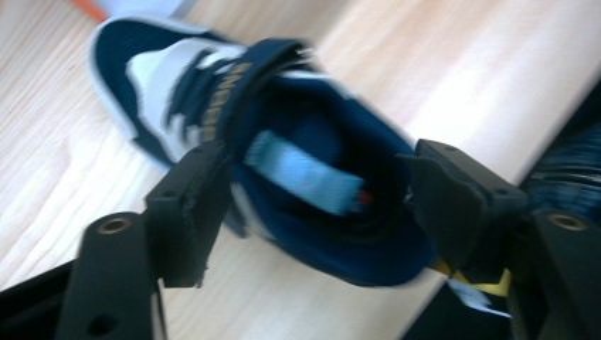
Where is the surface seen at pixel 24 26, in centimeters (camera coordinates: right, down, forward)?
(-18.7, -9.8, 20.8)

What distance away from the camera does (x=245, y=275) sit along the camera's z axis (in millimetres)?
205

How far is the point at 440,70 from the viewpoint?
21.0cm

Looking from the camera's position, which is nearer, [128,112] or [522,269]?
[522,269]

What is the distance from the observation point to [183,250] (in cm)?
7.5

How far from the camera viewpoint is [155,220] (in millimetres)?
72

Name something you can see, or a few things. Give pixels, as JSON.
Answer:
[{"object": "navy sneaker", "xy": [323, 248]}]

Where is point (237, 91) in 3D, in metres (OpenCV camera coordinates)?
(-0.025, -0.031, 0.120)

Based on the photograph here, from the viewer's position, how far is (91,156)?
0.21 meters

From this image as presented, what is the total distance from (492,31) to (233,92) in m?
0.20

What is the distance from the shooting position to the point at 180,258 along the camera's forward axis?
7.5 cm

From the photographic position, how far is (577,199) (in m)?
0.24

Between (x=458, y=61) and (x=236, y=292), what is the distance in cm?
21.8

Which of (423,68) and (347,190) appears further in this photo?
(423,68)

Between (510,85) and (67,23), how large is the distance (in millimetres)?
307

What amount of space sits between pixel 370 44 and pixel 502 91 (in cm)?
9.6

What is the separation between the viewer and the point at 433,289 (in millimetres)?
206

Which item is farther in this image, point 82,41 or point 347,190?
point 82,41
